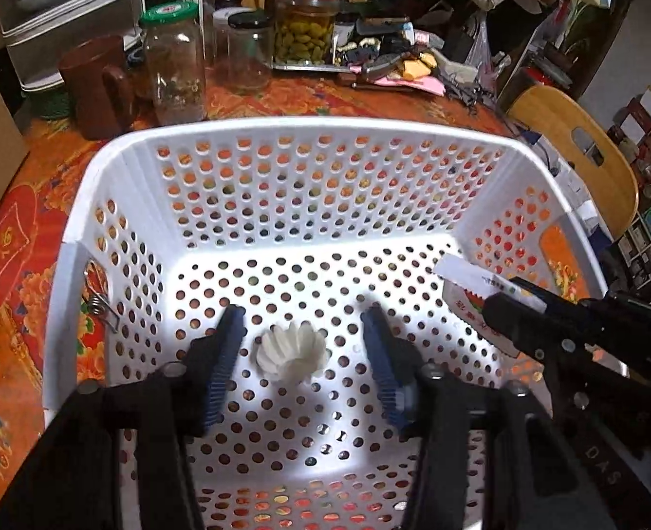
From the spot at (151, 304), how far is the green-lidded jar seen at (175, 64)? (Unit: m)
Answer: Around 0.238 m.
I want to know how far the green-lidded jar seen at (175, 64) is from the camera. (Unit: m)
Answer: Around 0.226 m.
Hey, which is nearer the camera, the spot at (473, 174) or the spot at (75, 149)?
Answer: The spot at (473, 174).
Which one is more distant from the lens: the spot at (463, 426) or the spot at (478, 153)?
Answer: The spot at (478, 153).
